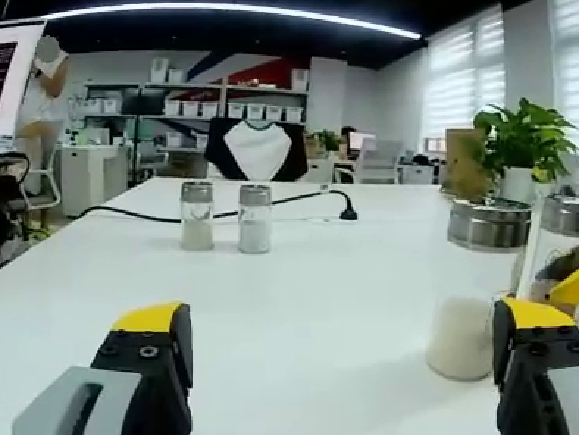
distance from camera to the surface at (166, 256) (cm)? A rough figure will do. 38
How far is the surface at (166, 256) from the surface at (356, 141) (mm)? 3244
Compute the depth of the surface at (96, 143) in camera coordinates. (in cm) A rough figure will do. 349
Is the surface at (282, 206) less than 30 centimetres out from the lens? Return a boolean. false
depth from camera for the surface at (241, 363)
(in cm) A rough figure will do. 20
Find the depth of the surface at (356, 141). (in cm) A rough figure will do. 336
